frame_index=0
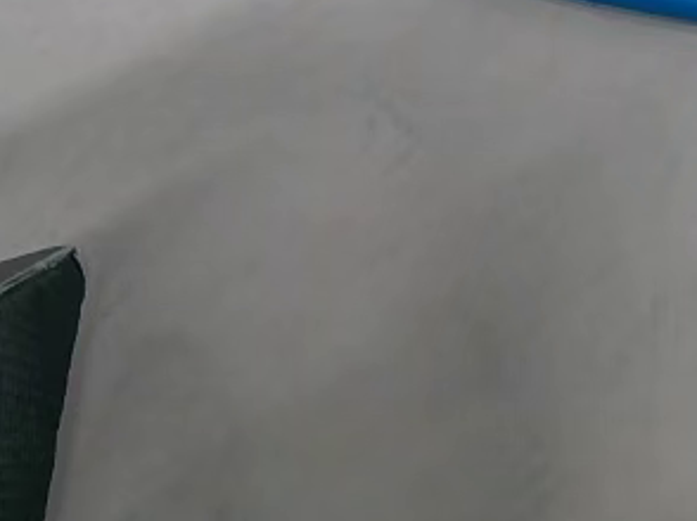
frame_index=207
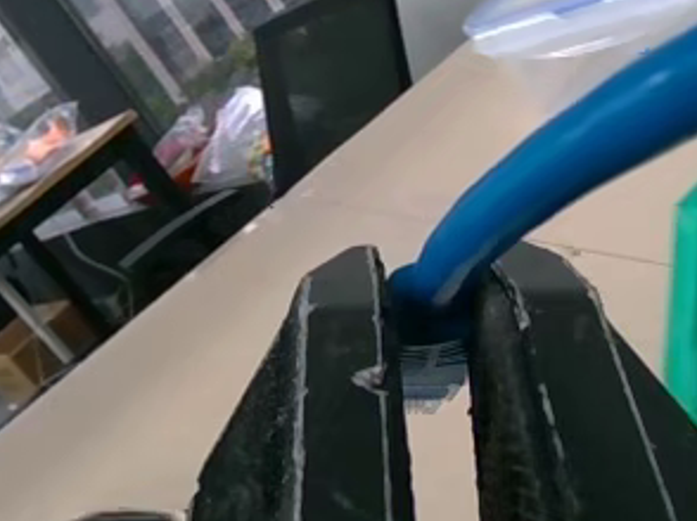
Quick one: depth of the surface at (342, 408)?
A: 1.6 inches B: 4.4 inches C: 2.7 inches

C

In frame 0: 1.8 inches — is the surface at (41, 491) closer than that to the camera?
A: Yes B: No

B

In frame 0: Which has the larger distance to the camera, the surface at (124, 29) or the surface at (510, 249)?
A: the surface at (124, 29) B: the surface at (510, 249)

A

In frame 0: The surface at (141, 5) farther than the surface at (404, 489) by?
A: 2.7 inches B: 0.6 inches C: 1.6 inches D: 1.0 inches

C

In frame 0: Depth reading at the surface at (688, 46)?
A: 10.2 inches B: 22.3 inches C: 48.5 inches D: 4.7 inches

D

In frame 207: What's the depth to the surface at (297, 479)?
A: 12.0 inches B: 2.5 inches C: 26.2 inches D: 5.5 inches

B

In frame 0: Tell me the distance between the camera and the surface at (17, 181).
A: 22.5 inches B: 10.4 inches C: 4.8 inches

C

